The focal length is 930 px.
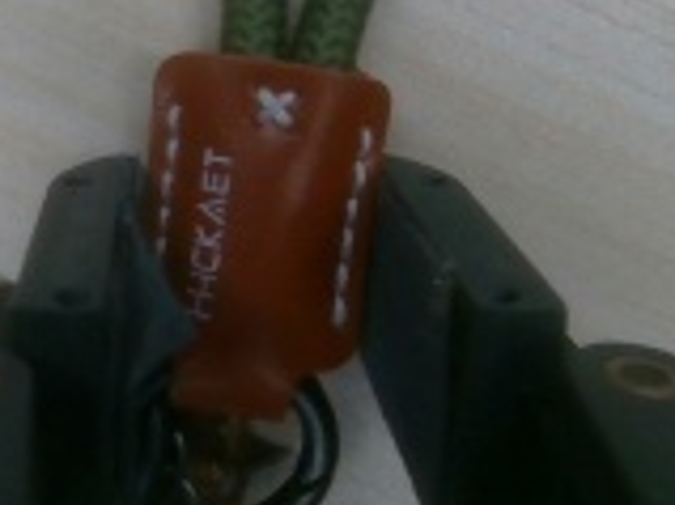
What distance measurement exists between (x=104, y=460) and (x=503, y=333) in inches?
1.26

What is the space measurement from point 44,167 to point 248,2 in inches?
1.26

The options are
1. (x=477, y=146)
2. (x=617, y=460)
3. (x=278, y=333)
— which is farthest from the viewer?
(x=477, y=146)

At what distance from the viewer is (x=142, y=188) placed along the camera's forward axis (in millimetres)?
87

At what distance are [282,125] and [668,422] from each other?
3.7 centimetres

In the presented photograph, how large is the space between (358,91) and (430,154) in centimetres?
3.1

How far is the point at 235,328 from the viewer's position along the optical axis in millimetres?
85

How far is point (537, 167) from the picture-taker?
0.114 m

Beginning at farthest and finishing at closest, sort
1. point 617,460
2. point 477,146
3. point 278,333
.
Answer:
point 477,146 → point 278,333 → point 617,460

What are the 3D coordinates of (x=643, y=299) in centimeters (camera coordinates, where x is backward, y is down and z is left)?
(-12.0, 0.5, -3.6)

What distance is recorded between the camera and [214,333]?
3.34 inches

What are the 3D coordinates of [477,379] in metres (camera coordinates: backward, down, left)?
(-0.075, 0.010, -0.010)

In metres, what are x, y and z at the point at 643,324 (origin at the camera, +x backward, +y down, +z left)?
(-0.121, 0.008, -0.036)

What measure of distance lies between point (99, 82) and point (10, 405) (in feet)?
0.174

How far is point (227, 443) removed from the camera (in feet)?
0.302

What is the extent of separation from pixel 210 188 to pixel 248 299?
11 mm

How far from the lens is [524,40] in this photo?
10.9 cm

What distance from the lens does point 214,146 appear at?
0.081 metres

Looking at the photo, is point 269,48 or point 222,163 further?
point 269,48

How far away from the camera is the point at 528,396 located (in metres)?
0.076

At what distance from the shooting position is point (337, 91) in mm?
81

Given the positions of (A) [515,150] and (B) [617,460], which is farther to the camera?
(A) [515,150]

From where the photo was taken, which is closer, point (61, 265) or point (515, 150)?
point (61, 265)
